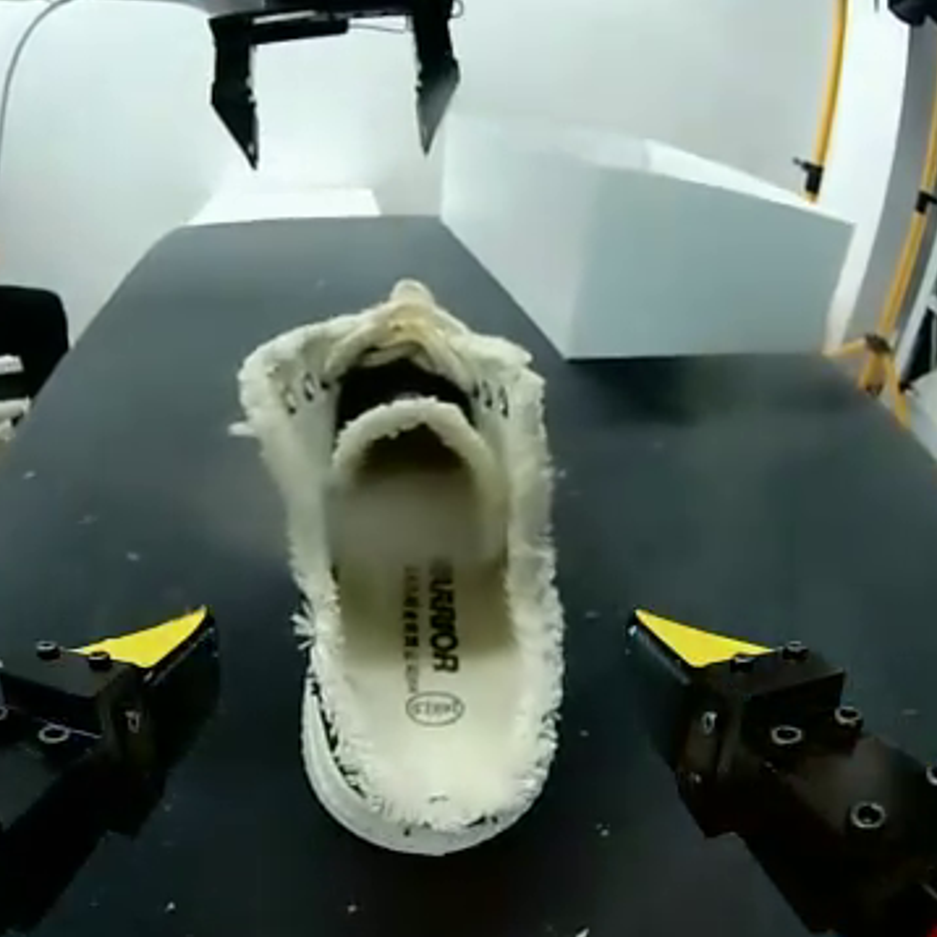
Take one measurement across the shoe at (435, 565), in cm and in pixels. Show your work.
Actual size ≈ 6.9 cm
Endpoints: (303, 590), (550, 544)
Apparent size = √((550 − 303)² + (590 − 544)²) = 251 px
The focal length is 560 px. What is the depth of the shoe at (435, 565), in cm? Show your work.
Distance = focal length × actual size / apparent size = 560 × 6.9 / 251 = 15.4 cm
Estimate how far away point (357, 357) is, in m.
0.22
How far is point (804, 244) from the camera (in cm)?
36.3
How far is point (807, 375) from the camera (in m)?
0.41
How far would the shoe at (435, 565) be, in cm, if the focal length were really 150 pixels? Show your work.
Distance = focal length × actual size / apparent size = 150 × 6.9 / 251 = 4.1 cm
